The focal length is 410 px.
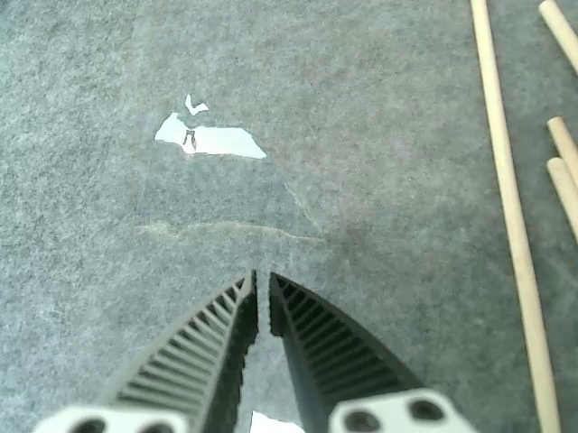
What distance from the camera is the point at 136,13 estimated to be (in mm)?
232

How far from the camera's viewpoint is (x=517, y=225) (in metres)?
0.149

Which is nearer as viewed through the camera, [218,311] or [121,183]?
[218,311]

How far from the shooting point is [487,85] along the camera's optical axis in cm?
16.6

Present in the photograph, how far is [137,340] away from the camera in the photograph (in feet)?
0.593

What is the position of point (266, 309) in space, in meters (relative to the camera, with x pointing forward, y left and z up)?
(0.166, 0.008, -0.037)

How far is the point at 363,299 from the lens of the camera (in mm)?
159

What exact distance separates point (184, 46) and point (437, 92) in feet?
0.429

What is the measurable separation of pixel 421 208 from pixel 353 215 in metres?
0.027

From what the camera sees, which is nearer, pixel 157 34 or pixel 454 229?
pixel 454 229

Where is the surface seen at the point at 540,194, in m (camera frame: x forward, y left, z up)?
(0.151, -0.093, 0.009)

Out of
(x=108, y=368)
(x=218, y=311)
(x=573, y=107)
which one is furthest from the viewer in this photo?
(x=108, y=368)

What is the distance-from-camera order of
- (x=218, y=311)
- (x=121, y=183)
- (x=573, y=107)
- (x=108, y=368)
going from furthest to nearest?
(x=121, y=183)
(x=108, y=368)
(x=573, y=107)
(x=218, y=311)

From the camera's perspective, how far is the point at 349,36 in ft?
0.622

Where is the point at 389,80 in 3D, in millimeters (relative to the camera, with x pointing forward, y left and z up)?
(179, -45, 60)

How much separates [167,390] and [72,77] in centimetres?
21.3

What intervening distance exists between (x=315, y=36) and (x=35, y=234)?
173 millimetres

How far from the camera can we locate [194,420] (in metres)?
0.075

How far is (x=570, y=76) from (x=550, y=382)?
4.51 inches

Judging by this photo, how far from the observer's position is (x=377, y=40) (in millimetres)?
185

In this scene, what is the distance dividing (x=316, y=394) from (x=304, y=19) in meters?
0.176

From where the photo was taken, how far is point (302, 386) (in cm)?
9.2

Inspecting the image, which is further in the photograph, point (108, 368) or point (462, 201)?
point (108, 368)
